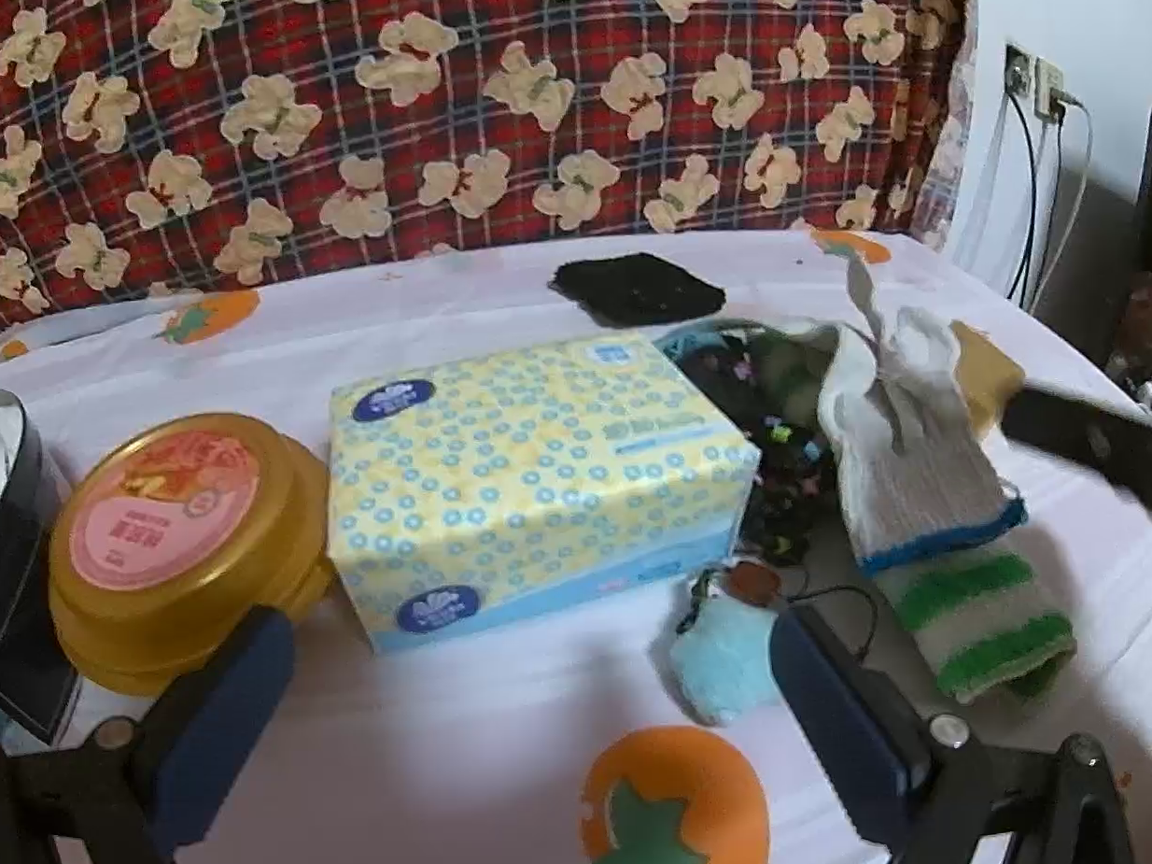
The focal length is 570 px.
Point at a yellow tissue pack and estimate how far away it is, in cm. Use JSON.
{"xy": [539, 483], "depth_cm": 16.0}
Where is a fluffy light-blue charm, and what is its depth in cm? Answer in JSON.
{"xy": [711, 665], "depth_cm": 15.3}
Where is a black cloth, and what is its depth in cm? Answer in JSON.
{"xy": [637, 291], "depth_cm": 35.8}
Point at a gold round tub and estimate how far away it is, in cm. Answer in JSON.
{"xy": [175, 548], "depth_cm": 14.5}
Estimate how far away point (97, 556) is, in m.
0.141
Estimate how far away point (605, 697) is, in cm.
16.3
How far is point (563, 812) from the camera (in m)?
0.134
